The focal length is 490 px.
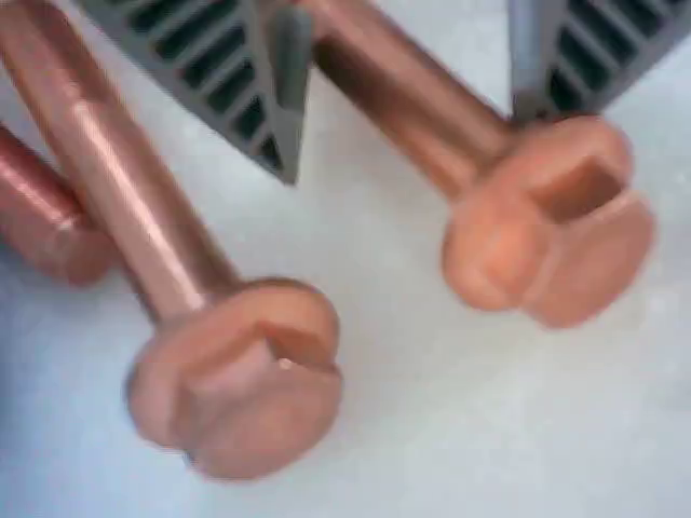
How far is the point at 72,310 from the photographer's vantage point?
12.4 centimetres

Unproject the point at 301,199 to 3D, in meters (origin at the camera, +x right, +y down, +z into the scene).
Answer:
(-0.011, -0.016, 0.126)

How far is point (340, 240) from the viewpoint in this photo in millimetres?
132

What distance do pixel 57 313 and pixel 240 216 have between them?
0.052 m

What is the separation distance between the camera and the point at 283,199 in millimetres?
125

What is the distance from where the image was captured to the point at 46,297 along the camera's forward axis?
122mm

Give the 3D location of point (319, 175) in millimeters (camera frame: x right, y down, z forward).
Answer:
(-7, -22, 126)

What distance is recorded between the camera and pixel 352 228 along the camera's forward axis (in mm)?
131

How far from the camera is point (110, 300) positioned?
0.125 metres

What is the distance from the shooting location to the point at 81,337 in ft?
0.414

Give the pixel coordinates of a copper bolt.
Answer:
[540,231]

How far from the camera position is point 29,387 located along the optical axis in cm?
12.8
